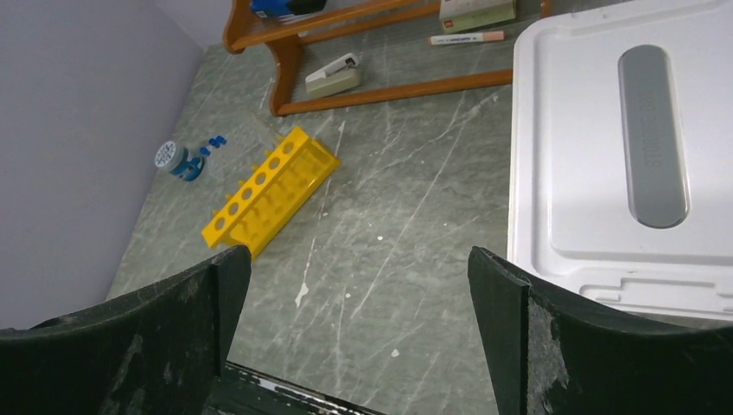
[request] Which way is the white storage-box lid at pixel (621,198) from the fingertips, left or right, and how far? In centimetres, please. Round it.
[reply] 20 right
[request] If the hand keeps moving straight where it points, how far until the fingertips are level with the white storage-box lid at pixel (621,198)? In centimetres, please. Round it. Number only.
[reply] 11
